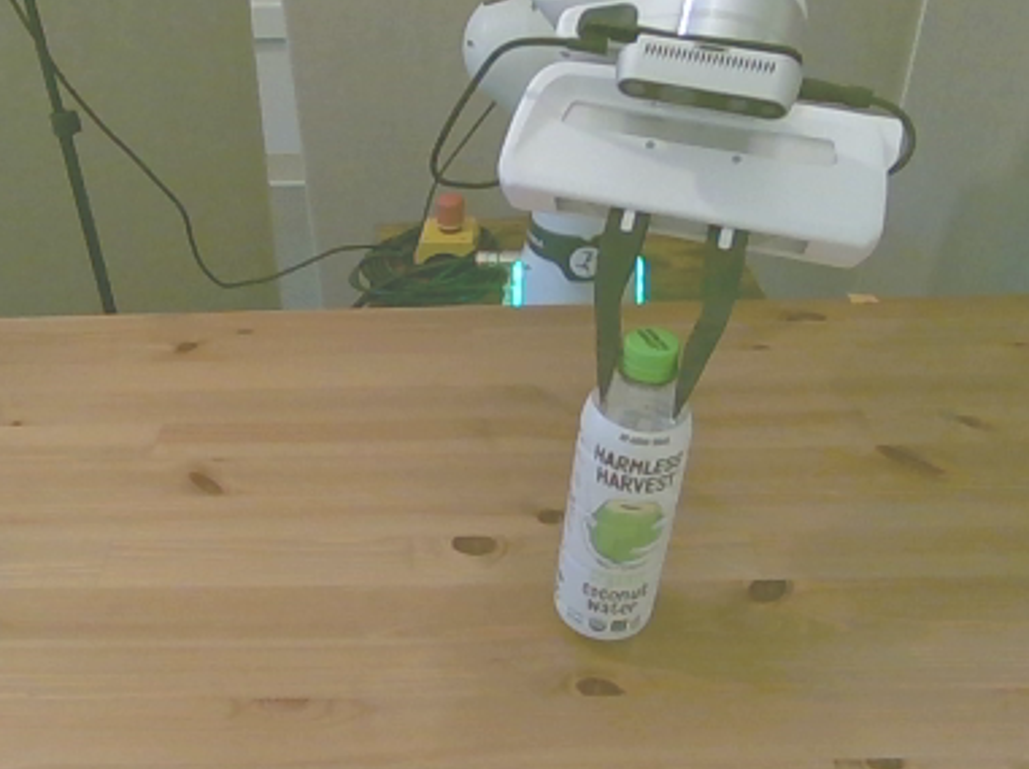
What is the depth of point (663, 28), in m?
0.551
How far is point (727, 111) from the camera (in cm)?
55.3
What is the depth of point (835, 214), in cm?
53.1
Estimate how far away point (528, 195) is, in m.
0.579
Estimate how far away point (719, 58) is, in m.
0.538
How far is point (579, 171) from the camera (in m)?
0.562
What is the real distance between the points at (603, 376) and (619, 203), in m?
0.094
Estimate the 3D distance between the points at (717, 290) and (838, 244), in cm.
6.4
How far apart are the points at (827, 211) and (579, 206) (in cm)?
13.0
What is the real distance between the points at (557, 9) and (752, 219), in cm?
18.6
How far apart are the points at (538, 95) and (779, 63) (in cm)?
12.4
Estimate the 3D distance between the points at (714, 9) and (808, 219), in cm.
11.9
